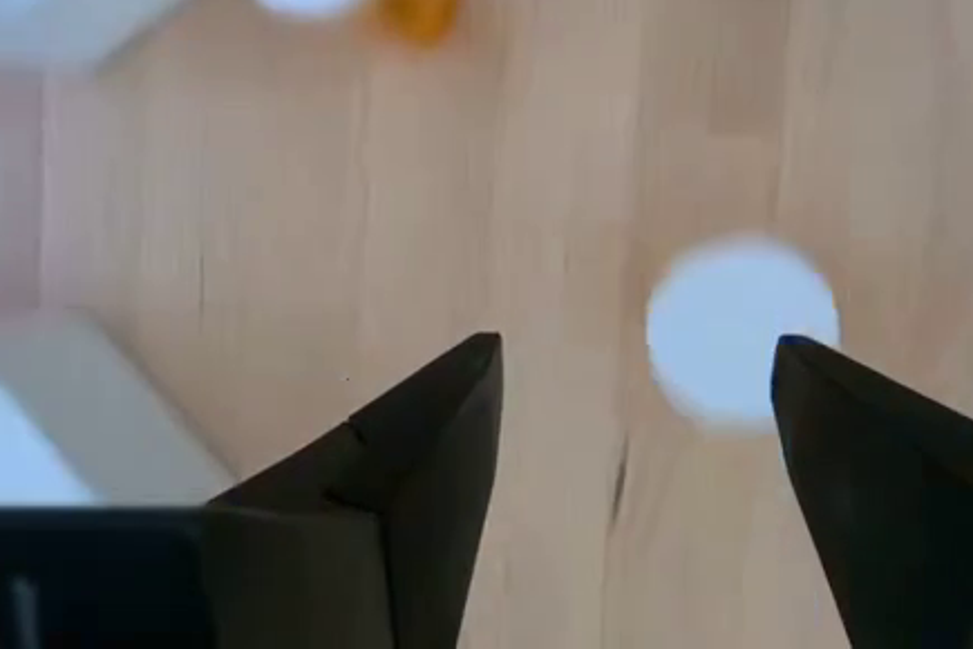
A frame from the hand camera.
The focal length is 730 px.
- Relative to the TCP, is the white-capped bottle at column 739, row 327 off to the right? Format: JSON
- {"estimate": true}
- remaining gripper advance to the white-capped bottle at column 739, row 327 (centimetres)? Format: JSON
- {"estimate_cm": 6.0}
